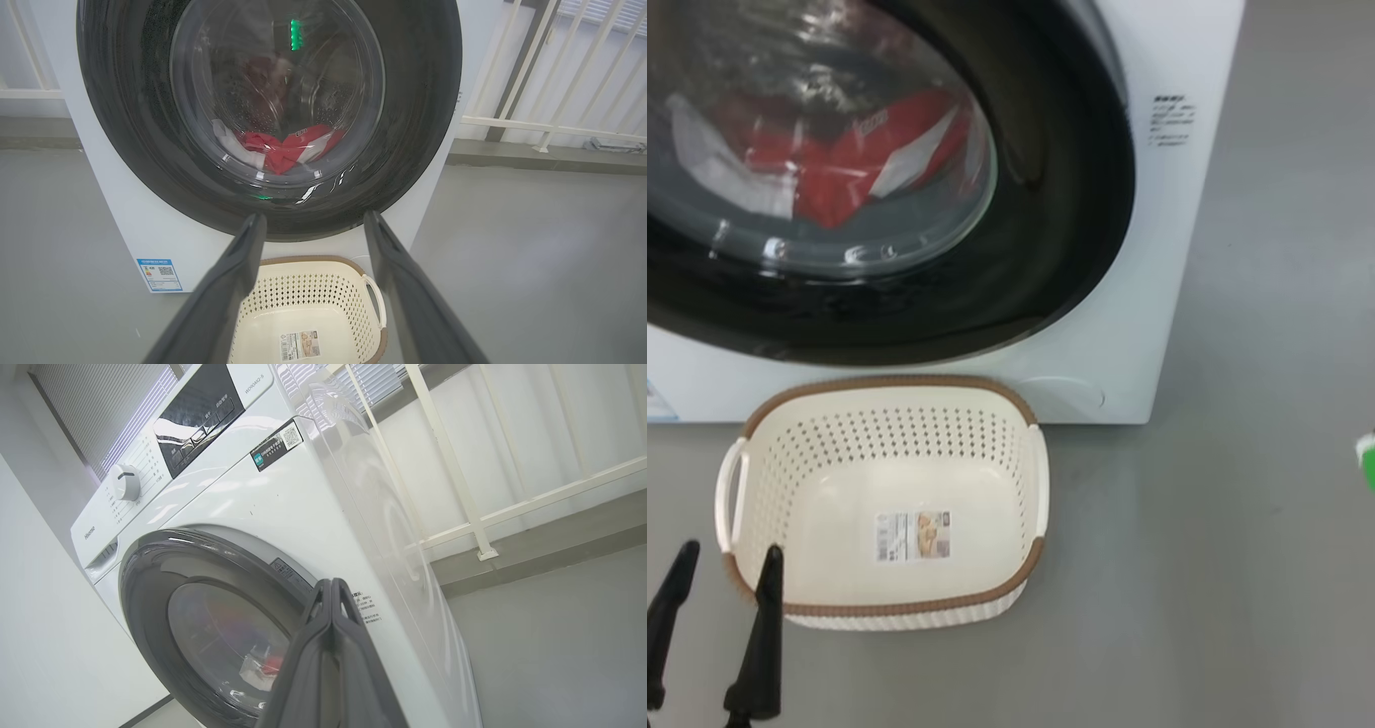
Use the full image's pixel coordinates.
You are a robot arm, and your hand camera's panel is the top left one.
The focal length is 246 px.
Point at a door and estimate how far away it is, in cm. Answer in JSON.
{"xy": [420, 101], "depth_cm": 34.2}
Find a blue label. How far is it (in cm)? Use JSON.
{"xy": [160, 275], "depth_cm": 50.5}
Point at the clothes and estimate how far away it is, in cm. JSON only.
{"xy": [288, 149], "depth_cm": 45.1}
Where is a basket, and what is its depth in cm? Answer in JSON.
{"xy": [304, 261], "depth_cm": 51.9}
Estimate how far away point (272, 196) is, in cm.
43.7
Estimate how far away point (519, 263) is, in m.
0.838
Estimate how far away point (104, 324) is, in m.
0.451
